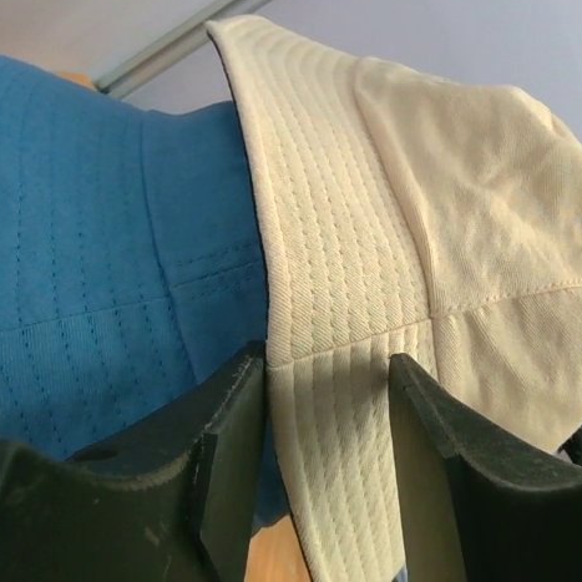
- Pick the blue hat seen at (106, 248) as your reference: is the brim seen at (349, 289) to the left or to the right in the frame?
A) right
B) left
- A
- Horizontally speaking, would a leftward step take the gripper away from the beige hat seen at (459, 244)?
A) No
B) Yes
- B
